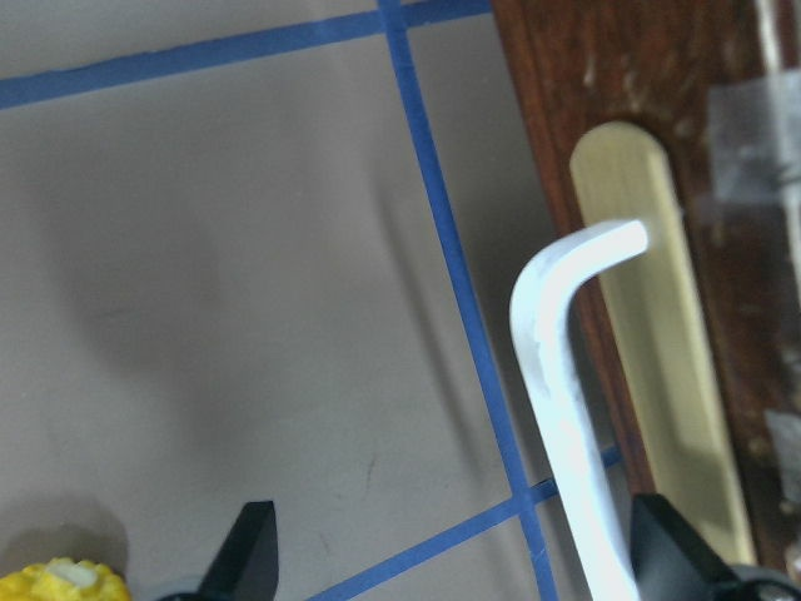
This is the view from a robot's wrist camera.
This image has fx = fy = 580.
**Question:** Quick one: in the hand's frame, is the white handle up or down from the tool line, and how far?
**Answer:** 2.5 in up.

**Question:** In this picture, the white handle is left of the gripper or right?
**Answer:** Right.

